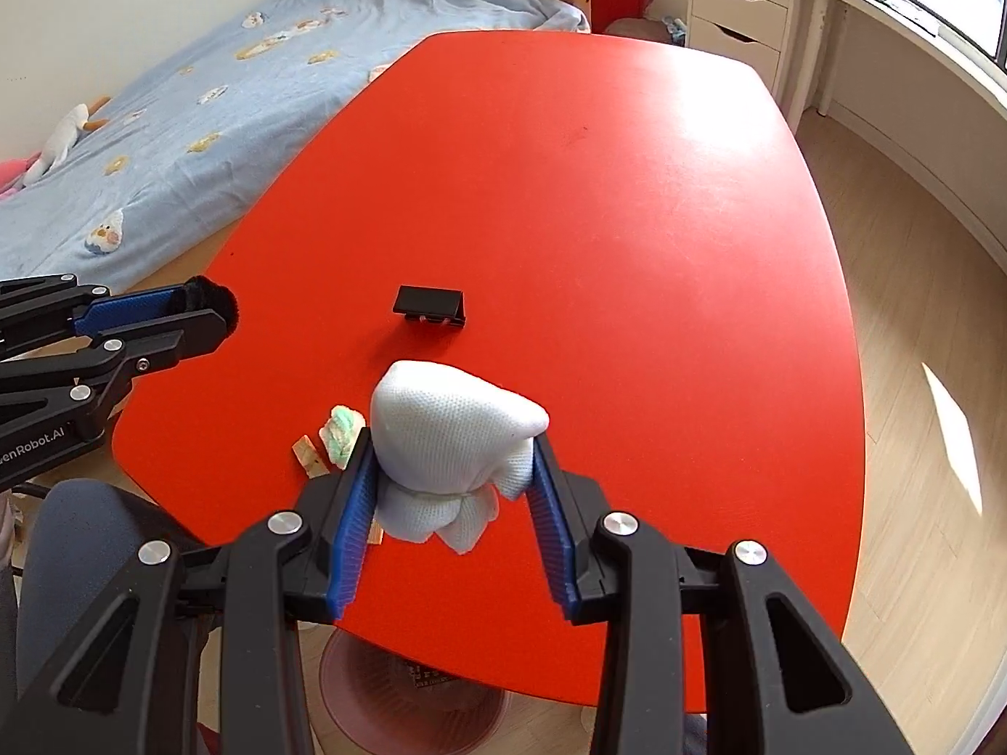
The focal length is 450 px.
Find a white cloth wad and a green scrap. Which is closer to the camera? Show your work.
White cloth wad: pixel (453, 441), depth ≈ 9.3 cm
Green scrap: pixel (342, 433), depth ≈ 23.3 cm
Compare the depths: 9.3 < 23.3
Closer: white cloth wad
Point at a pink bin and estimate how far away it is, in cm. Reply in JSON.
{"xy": [409, 705], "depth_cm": 45.7}
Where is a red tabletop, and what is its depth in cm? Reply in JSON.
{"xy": [631, 186], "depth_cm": 33.1}
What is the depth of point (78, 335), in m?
0.134
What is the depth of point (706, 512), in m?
0.189
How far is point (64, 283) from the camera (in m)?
0.148
